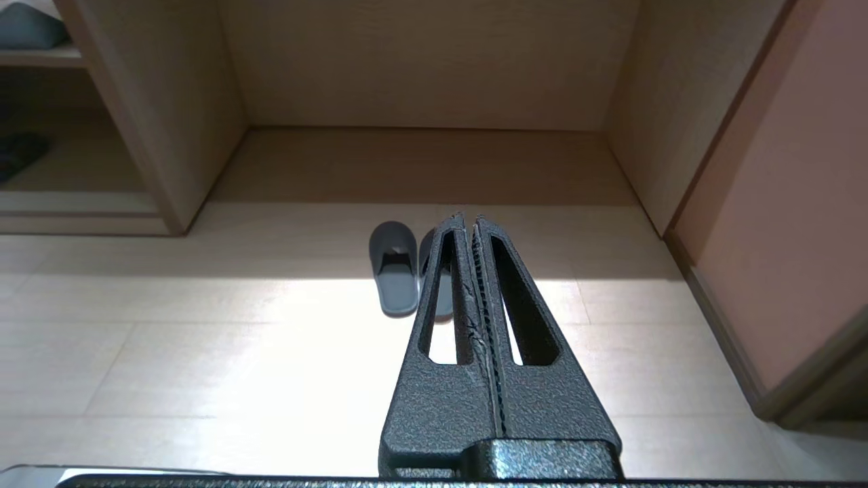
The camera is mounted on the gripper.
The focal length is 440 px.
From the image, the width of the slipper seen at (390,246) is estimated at 9.7cm.
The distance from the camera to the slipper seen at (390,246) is 99.3cm.
